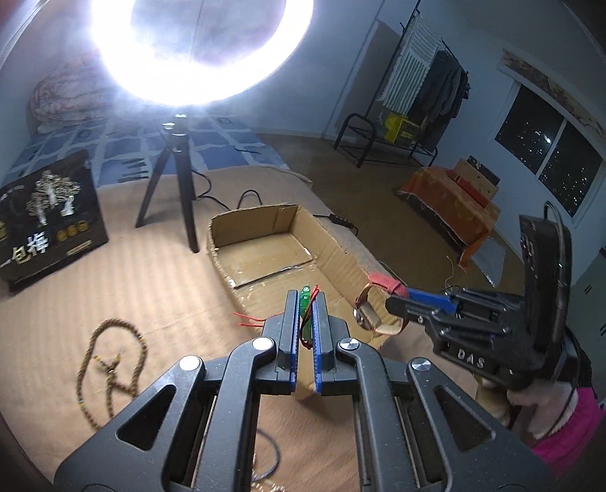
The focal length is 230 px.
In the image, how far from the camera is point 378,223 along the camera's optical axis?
1283 millimetres

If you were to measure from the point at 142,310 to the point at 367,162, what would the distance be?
2071mm

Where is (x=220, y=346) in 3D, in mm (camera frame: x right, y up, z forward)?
(-100, -129, 247)

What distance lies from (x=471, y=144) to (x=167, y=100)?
3.138m

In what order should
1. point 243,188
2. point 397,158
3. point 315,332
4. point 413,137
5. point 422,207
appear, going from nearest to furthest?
point 315,332
point 243,188
point 422,207
point 413,137
point 397,158

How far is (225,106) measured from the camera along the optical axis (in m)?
1.009

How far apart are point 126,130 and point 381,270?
89.3cm

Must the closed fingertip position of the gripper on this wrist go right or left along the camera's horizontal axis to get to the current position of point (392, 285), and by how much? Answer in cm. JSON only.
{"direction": "right", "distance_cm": 8.1}

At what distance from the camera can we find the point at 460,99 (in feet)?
5.601

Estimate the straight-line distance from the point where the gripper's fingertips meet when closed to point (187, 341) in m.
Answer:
0.195

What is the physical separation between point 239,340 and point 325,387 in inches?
8.85

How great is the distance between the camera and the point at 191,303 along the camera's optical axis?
10.79 inches

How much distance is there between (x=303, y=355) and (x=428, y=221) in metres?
1.604

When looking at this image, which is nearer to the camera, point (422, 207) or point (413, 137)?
point (422, 207)

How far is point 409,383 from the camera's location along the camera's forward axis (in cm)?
6.0

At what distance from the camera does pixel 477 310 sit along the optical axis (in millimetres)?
157

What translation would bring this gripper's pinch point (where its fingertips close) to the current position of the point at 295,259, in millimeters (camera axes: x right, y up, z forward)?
(-12, 1, 255)

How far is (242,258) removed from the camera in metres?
0.348

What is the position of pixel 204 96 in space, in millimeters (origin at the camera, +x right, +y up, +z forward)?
(-124, 179, 234)

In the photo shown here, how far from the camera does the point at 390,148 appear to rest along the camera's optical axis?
8.298ft

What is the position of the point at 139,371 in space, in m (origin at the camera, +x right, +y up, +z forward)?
(-0.185, -0.150, 0.182)

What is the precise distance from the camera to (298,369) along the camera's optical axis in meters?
0.211

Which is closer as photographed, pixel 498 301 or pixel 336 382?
pixel 336 382

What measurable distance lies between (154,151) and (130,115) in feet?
1.361

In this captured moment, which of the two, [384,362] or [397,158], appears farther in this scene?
[397,158]

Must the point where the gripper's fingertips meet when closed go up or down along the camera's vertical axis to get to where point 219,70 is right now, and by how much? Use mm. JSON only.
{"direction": "up", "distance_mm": 240}

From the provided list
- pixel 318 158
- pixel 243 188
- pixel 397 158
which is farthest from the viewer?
pixel 397 158
